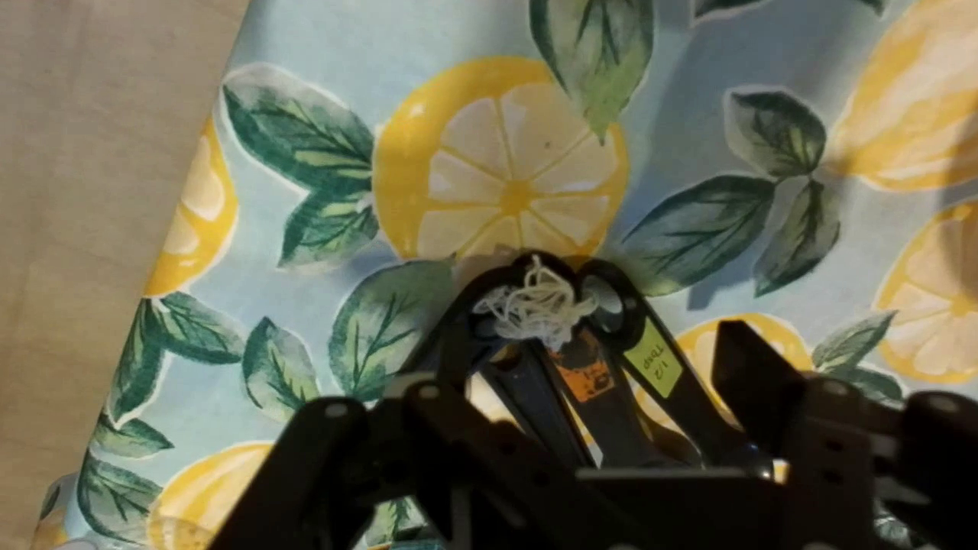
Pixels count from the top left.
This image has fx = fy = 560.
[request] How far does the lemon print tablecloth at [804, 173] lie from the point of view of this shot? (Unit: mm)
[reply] 174 millimeters
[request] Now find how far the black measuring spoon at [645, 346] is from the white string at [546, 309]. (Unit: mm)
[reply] 42 millimeters
